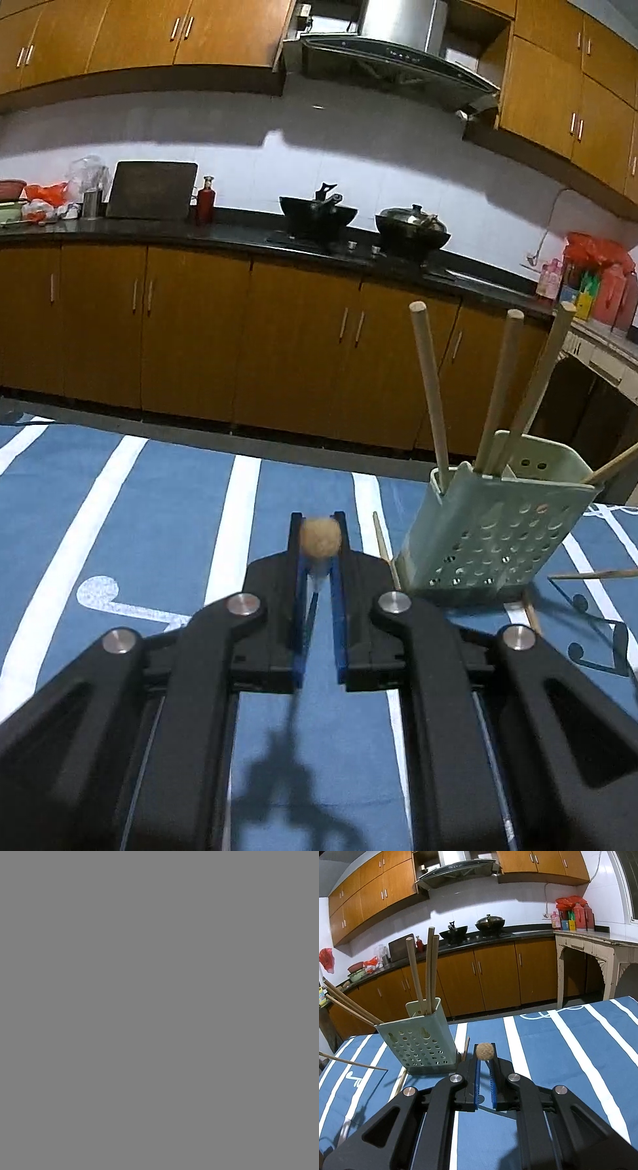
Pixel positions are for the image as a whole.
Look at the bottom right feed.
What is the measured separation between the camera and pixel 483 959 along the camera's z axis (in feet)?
4.353

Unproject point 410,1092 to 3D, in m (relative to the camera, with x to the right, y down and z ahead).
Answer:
(-0.034, 0.040, 0.062)

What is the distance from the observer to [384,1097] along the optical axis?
244 mm

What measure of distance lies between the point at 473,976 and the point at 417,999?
65.1 centimetres

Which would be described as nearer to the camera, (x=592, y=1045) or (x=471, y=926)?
(x=592, y=1045)

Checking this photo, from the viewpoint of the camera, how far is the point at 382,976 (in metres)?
1.401

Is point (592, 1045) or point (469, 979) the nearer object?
point (592, 1045)

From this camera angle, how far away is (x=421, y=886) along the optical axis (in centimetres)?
120.1

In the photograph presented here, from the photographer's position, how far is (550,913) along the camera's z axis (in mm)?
1499

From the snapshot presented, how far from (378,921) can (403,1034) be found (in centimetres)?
225.0

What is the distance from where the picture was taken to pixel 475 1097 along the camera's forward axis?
65mm

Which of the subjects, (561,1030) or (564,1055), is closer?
(564,1055)

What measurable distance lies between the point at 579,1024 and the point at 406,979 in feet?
5.015

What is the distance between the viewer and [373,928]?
5.251 feet

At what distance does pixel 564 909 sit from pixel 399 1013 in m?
2.383

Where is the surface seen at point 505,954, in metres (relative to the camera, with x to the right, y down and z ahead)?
(0.245, -0.505, 1.297)

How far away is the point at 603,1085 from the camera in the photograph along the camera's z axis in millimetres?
173
